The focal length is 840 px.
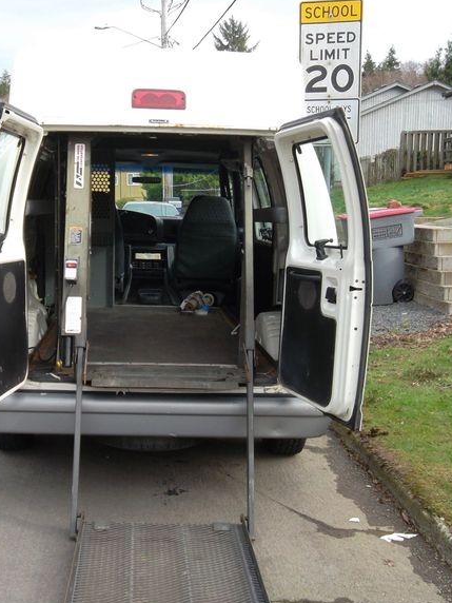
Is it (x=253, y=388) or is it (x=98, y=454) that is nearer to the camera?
(x=253, y=388)

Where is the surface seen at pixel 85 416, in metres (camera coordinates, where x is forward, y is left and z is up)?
(4.82, 0.81, -0.67)

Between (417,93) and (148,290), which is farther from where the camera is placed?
(417,93)

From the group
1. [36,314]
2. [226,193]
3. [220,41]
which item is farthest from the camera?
[220,41]

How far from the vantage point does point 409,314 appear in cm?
1027

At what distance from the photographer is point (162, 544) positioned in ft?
14.3

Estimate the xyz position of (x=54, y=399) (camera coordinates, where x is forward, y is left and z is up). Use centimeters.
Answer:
(483, 100, -57)

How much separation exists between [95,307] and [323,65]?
10.4ft

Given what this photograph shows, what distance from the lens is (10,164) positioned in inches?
191

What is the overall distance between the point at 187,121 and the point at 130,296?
4065 mm

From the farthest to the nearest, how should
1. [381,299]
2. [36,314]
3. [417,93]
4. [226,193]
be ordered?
[417,93] → [381,299] → [226,193] → [36,314]

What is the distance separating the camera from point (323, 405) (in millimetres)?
4685

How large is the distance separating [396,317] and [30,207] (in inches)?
226

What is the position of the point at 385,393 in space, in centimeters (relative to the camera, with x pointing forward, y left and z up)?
(701, -130, -76)

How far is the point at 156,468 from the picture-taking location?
19.1 ft

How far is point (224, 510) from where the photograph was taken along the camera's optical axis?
16.7ft

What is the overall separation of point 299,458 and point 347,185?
2.53m

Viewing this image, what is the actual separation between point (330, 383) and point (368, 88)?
253 feet

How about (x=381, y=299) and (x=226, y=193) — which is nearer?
(x=226, y=193)

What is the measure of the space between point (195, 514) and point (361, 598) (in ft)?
4.17

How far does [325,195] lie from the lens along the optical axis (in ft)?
17.4

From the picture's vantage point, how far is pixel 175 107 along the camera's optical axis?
4797 millimetres

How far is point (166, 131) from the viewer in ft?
15.8
